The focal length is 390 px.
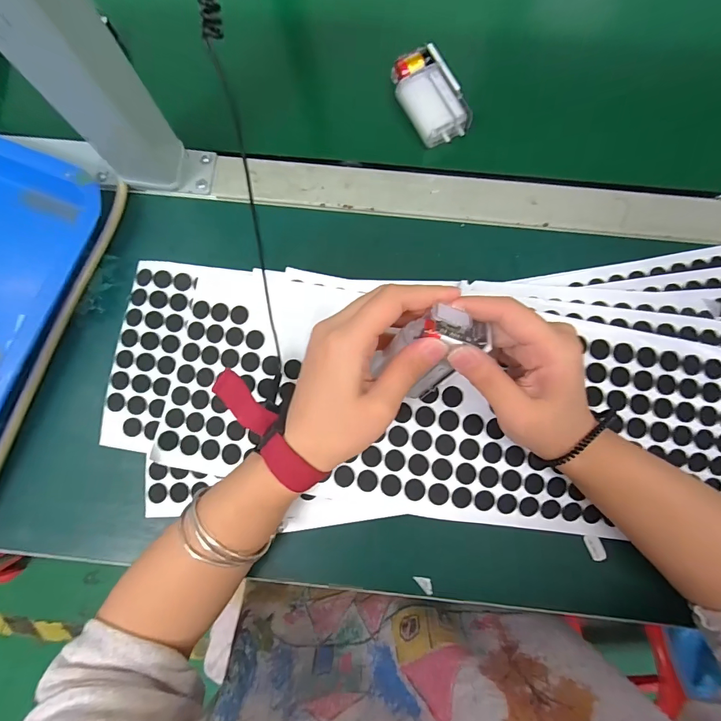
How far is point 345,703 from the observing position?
0.807 ft

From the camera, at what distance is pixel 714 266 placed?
309 millimetres

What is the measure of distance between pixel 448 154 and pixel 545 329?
32.06 inches

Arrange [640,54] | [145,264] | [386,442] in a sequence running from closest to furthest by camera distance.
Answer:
[386,442]
[145,264]
[640,54]

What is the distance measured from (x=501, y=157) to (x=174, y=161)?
74.5 centimetres

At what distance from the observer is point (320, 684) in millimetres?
271

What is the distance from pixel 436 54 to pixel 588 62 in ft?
1.848

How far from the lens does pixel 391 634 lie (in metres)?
0.297

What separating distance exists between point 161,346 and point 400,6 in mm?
784

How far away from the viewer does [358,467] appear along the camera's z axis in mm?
273

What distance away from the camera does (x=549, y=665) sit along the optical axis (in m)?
0.257

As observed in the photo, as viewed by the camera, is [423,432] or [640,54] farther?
[640,54]

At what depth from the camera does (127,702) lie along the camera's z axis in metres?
0.209

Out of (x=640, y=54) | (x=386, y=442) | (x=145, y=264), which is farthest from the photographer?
(x=640, y=54)

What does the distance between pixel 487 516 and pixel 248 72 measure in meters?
0.743

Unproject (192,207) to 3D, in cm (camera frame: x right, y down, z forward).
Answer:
(-14.0, -12.8, 32.2)

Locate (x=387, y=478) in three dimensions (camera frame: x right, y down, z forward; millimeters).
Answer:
(19, 83, 272)

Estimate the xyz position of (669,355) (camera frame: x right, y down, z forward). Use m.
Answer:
(0.223, -0.004, 0.278)

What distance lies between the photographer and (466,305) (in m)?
0.214

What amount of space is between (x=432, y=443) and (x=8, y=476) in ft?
1.066

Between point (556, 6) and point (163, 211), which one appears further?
point (556, 6)

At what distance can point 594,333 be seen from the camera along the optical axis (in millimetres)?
279

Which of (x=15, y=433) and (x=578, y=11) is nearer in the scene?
(x=15, y=433)
